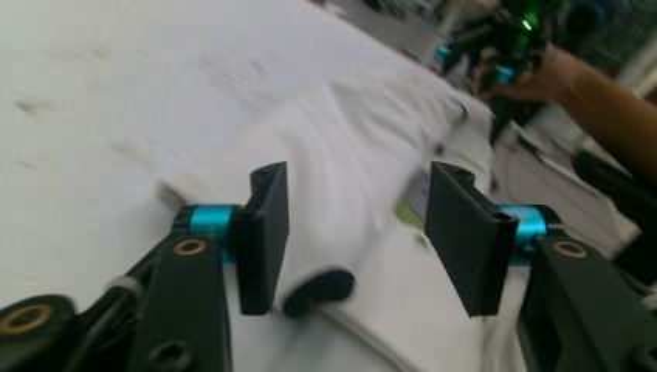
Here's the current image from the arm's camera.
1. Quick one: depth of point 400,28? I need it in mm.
~3998 mm.
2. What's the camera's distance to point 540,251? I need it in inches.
~2.8 in.
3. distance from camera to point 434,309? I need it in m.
~0.180 m.
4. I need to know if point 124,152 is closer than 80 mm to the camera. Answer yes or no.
No.
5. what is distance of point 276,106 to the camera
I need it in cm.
~27.0 cm.
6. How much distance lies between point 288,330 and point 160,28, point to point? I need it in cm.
~27.9 cm.
